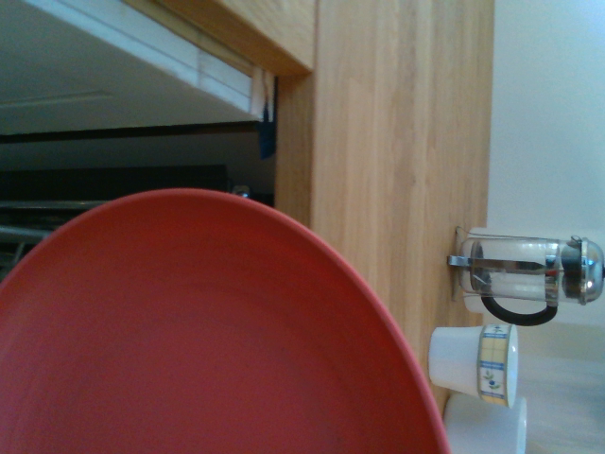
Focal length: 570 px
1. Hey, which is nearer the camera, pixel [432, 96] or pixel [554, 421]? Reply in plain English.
That would be pixel [432, 96].
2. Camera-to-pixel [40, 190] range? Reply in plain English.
I'd estimate 48.7 cm.
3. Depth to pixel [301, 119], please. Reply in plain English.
It's 32.9 cm away.
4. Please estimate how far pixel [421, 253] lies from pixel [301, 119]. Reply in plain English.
The distance is about 25.5 cm.
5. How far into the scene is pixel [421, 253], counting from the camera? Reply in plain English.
Roughly 54.0 cm.
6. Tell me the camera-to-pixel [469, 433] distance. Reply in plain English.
Somewhere near 59.1 cm.
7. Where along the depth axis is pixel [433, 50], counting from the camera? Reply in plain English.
It's roughly 55.7 cm from the lens.
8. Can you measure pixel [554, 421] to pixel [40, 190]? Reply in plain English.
Best guess: 69.5 cm.
